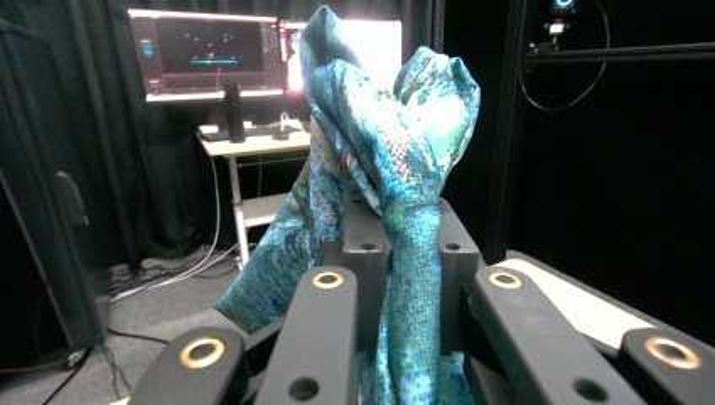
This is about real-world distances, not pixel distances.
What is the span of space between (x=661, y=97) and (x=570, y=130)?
0.295m

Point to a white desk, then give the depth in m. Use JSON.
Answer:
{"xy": [253, 144], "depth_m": 1.442}

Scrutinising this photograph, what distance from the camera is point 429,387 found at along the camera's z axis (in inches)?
3.03

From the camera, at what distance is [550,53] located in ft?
4.356

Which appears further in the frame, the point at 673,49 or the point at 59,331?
the point at 59,331

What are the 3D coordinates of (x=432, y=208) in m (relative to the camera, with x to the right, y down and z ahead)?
(0.017, 0.001, 0.086)

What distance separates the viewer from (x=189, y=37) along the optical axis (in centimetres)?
150.7

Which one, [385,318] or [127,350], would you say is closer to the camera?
[385,318]

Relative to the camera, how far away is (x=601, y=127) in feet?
4.108

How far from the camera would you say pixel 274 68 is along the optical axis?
5.635 ft

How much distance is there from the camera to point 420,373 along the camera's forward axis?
7.7 cm

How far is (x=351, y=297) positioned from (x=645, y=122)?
1416 millimetres

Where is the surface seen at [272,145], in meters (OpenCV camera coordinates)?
(-0.337, -0.224, 1.438)

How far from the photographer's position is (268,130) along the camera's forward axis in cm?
162.7

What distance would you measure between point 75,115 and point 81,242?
2.173ft

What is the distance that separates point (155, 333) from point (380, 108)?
5.580ft

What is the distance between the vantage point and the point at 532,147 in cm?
150.6

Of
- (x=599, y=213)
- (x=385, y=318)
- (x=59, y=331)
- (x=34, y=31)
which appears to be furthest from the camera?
(x=34, y=31)
